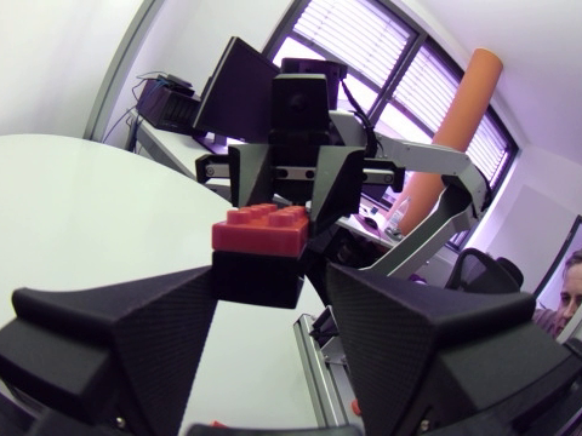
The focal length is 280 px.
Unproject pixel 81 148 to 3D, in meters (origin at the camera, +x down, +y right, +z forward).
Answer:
(-0.191, -0.601, 0.608)

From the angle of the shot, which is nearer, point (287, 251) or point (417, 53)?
point (287, 251)

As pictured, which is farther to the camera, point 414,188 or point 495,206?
point 495,206

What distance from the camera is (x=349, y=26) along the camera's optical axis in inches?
69.61

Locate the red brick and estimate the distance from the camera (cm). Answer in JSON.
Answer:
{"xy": [258, 230], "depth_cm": 9.1}

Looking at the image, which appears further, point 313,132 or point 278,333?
point 278,333

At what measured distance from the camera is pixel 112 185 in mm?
567

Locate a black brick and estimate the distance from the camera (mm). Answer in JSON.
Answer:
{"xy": [255, 277], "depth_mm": 94}

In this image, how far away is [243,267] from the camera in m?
0.09

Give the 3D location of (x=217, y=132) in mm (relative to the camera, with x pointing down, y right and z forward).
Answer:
(-391, -336, 1193)

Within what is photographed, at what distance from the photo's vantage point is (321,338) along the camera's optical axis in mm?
447

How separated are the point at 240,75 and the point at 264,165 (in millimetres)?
1105

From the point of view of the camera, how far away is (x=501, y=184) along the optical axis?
113.73 inches

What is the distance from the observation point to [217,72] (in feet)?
3.23

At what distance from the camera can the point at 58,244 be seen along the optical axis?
0.33 metres

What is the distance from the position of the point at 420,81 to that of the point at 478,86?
0.58m

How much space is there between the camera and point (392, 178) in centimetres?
19.4

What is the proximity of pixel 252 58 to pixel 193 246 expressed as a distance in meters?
0.93

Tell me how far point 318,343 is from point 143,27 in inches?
36.13
